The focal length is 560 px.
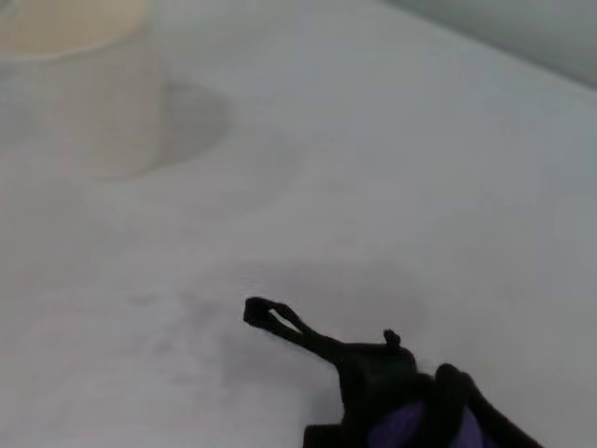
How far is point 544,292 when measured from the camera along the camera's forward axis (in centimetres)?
26.5

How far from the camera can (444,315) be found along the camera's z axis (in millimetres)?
259

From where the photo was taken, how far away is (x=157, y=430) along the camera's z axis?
0.232 m

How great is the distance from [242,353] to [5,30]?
182 mm

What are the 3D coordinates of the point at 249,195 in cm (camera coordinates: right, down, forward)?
(-3.1, -1.7, 31.4)

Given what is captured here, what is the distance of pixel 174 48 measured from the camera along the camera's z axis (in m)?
0.413

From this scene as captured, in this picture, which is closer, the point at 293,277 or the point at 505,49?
the point at 293,277

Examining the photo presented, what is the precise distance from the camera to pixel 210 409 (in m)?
0.236

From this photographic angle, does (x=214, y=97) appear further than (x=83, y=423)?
Yes

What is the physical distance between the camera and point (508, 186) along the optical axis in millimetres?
309

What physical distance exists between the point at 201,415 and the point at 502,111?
0.818ft

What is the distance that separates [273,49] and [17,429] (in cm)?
28.8

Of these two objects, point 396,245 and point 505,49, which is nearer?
point 396,245

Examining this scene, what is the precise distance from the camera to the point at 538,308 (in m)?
0.259

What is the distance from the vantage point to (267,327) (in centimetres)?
25.0

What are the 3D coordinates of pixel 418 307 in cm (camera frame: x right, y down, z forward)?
(5.3, 3.8, 26.2)

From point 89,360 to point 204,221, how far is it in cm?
9.0
